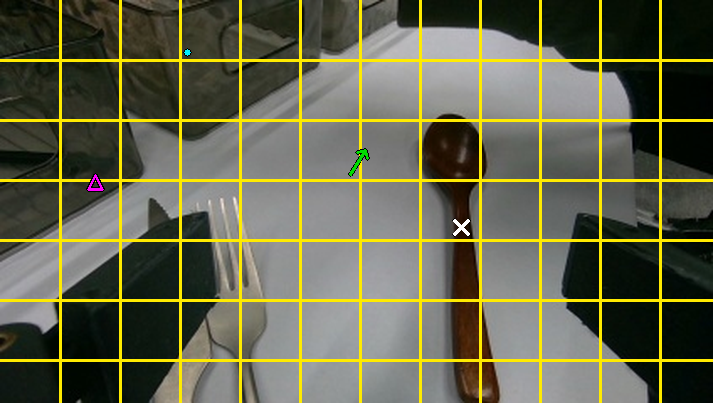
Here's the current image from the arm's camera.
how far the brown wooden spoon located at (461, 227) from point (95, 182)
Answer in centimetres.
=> 18.6 centimetres
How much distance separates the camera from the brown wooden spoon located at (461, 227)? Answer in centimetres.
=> 19.0 centimetres
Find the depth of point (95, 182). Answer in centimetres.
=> 17.9 centimetres
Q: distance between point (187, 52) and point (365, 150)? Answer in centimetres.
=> 11.9 centimetres
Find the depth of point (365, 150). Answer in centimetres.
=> 24.6 centimetres
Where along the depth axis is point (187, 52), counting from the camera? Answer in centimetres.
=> 19.6 centimetres
